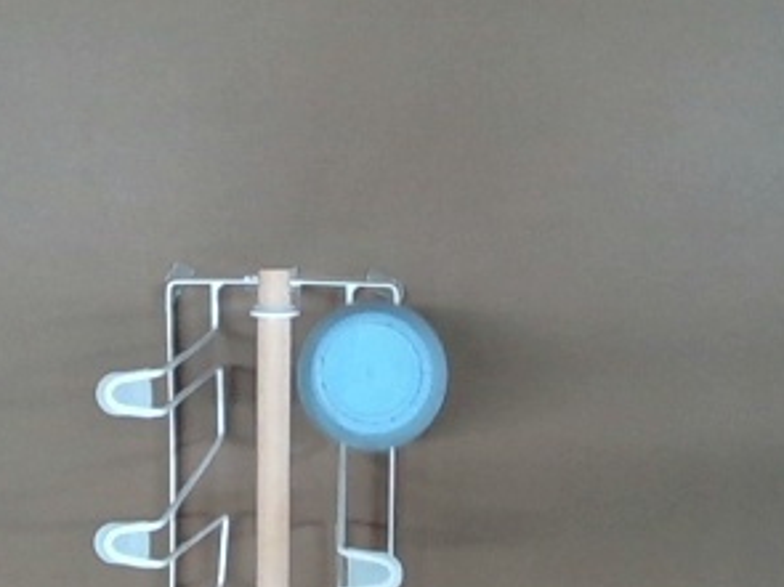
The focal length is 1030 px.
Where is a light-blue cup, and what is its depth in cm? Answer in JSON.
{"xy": [373, 365], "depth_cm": 44.3}
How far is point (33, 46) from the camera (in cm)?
58.4
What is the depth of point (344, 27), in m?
0.58
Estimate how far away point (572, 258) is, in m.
0.60
